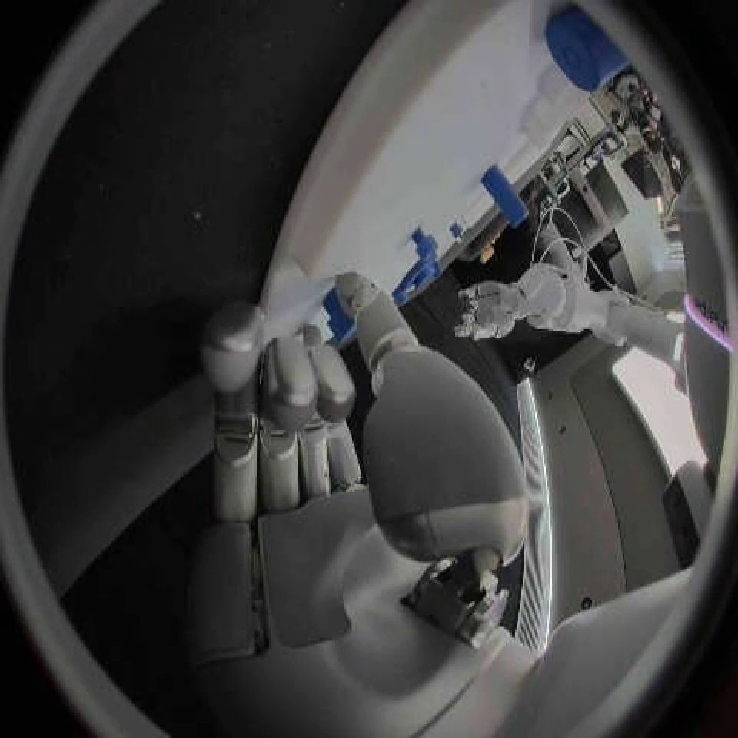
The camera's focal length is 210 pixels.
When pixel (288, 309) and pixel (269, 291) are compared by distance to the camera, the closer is pixel (269, 291).
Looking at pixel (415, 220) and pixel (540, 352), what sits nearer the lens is pixel (415, 220).
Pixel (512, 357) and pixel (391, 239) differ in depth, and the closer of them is pixel (391, 239).
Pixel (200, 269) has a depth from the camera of 5.3 cm.
